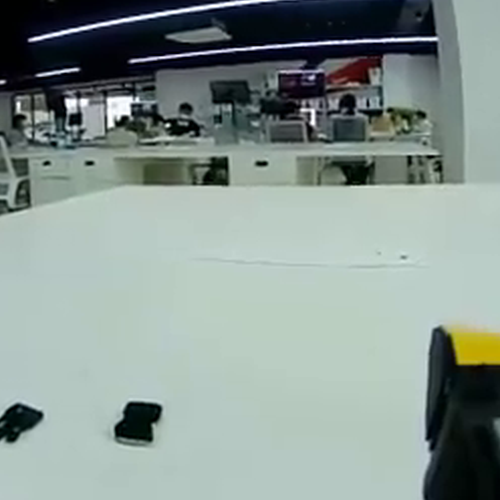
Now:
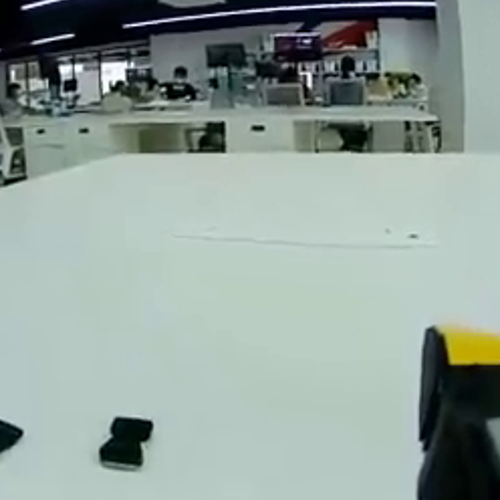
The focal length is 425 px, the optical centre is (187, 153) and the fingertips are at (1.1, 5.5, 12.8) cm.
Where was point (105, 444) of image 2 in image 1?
[119, 424]
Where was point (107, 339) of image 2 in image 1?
[119, 342]
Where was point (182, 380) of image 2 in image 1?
[189, 382]
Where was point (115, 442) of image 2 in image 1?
[128, 423]
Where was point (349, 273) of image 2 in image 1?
[346, 288]
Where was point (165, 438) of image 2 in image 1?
[174, 424]
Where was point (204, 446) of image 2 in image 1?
[208, 430]
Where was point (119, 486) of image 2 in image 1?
[129, 466]
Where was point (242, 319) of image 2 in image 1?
[244, 327]
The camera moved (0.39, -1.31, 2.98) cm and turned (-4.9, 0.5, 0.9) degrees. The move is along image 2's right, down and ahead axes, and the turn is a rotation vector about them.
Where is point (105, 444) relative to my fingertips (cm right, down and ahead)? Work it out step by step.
Match in image 1: (119, 424)
Lens distortion: too large to triangulate
Estimated depth ≈ 15.9 cm
Right of the camera ≈ -3.8 cm
Down from the camera ≈ 13.4 cm
Offset = (right, down, depth) − fingertips = (-3.8, 13.4, 15.9) − (1.1, 5.5, 12.8) = (-4.9, 7.9, 3.1) cm
Between the fingers? no
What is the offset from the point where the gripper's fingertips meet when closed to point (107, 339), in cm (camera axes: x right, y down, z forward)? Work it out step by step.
Match in image 1: (119, 342)
Lens distortion: noticeable, but triangulation still works here
Corrected for the turn = (119, 342) rotated by (4.9, -0.5, -0.9) degrees = (120, 301)
Disparity in y = 301 − 339 = -38 px
Pixels from centre = 301 − 153 = 148 px
Depth = (focal length × move down − pixels from centre × move ahead) / disparity = (425 × (-1.31) − 148 × 2.98) / (-38) = (-556.75 − 441.04) / (-38) = -997.79 / (-38) = 26.3 cm
Right of the camera ≈ -5.4 cm
Down from the camera ≈ 12.6 cm
Offset = (right, down, depth) − fingertips = (-5.4, 12.6, 26.3) − (1.1, 5.5, 12.8) = (-6.5, 7.1, 13.5) cm
Between the fingers? no
